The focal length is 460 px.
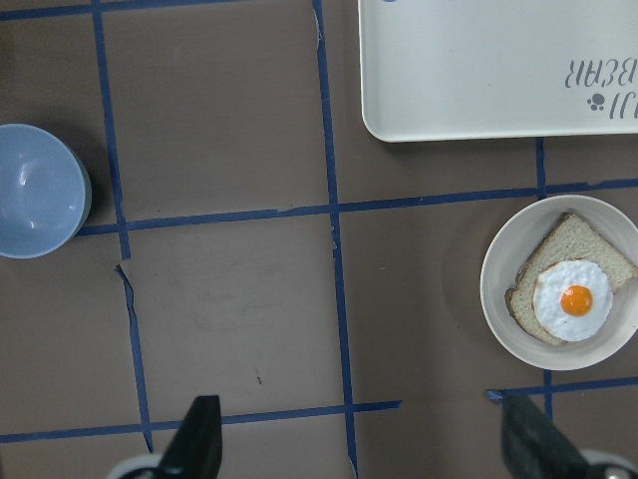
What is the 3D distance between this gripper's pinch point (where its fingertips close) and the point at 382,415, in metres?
0.419

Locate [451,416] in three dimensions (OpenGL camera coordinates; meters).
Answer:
(0.154, -0.209, -0.551)

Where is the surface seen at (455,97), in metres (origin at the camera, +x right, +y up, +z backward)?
(0.148, 0.160, -0.514)

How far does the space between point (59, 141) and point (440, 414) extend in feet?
1.695

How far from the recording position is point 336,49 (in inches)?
19.96

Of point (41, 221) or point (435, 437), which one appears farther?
point (435, 437)

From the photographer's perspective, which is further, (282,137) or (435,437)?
(435,437)

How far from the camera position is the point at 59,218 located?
51.0 cm

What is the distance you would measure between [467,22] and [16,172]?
518 millimetres

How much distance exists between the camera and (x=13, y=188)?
0.503 meters

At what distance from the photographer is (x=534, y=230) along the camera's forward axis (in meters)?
0.528

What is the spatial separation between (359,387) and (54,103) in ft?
1.533

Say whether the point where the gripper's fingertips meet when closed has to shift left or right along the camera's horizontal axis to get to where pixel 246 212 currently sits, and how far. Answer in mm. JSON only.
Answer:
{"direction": "left", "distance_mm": 97}

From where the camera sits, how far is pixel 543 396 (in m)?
0.552

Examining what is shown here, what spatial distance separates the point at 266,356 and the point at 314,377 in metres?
0.061

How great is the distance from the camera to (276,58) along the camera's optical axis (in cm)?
50.6

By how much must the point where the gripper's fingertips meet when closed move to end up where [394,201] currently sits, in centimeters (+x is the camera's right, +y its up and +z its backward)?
(7.0, 10.3, -36.4)

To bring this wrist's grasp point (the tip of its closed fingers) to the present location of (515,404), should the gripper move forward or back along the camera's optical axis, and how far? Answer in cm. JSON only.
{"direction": "back", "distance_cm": 2.3}

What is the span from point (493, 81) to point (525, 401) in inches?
18.04

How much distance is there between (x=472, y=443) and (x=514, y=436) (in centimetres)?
47.5

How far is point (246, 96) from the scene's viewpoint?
20.03 inches

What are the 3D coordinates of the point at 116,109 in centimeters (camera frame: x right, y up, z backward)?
(-22.5, 14.5, -50.6)

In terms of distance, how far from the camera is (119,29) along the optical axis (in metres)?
0.498

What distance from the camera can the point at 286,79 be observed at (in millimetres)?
508
